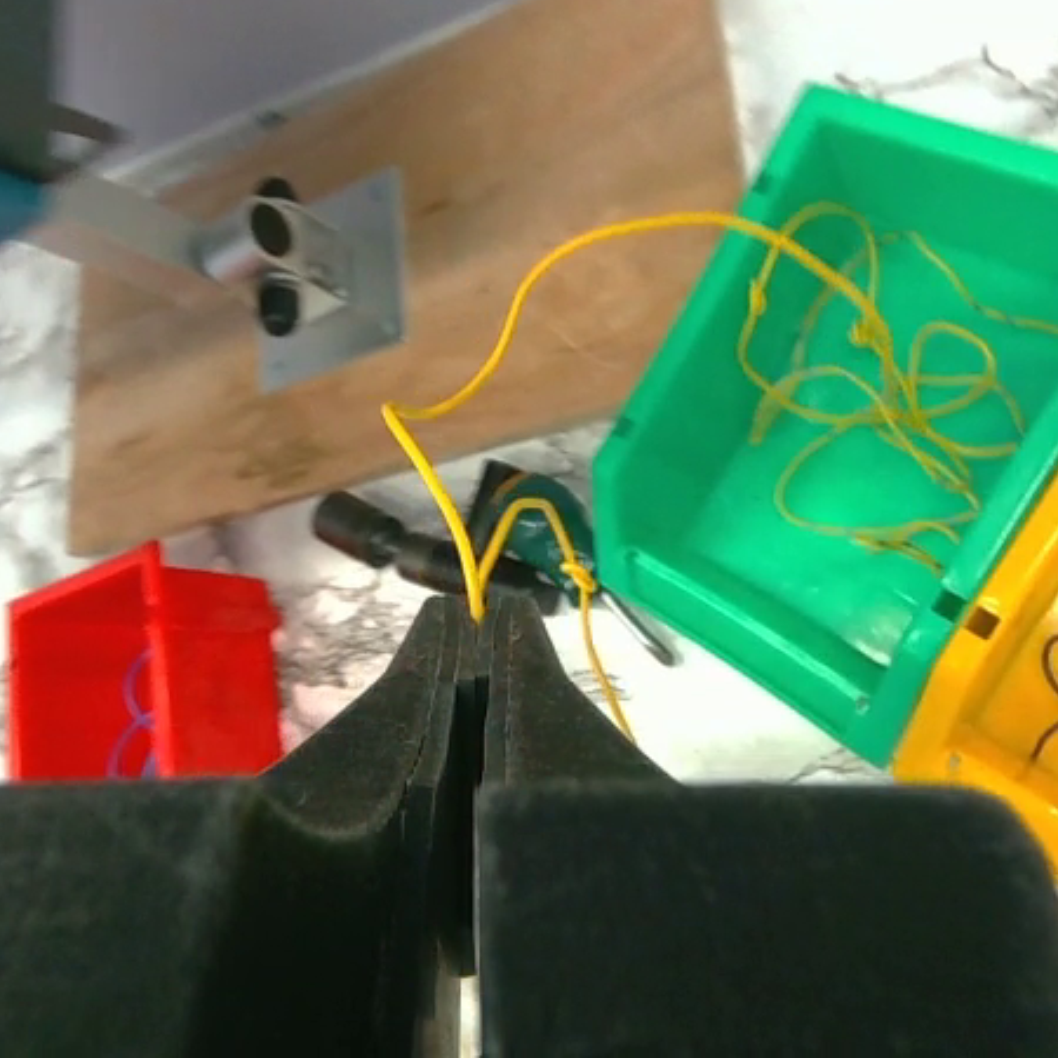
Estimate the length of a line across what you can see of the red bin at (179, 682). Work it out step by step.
Actual size ≈ 13.3 cm
Opposite edges: (10, 663), (274, 659)
Apparent size = √((274 − 10)² + (663 − 659)²) = 264 px
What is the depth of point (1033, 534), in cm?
23.5
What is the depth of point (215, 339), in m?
0.523
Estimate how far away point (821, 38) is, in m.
0.379
